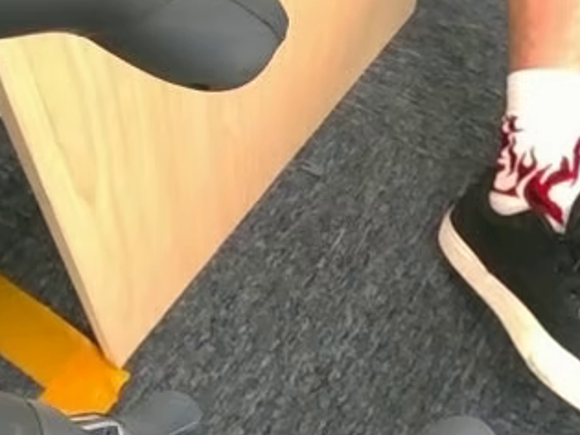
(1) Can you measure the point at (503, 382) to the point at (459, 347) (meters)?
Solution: Approximately 0.053 m.
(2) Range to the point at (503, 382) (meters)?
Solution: Approximately 0.759 m.
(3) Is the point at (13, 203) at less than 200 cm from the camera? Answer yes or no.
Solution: Yes.
